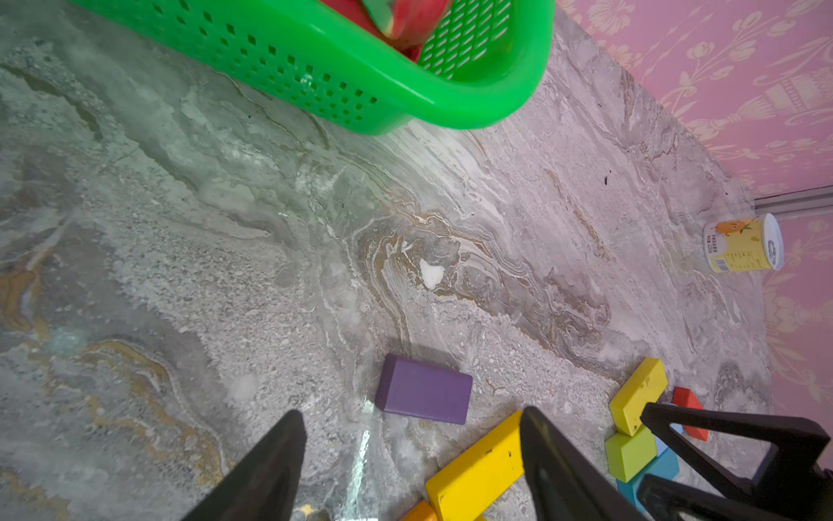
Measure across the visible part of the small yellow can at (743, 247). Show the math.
Actual span ≈ 6.9 cm
Opposite edges: (739, 220), (747, 271)
Span in pixels = √((747 − 739)² + (271 − 220)²) = 52 px
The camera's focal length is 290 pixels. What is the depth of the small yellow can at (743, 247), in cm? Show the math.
Distance = focal length × actual span ÷ span in pixels = 290 × 6.9 ÷ 52 = 38.5 cm
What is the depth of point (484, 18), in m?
0.161
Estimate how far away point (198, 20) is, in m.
0.110
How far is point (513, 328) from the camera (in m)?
0.238
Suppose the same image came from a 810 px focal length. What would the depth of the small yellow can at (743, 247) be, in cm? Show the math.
Distance = focal length × actual span ÷ span in pixels = 810 × 6.9 ÷ 52 = 107.5 cm
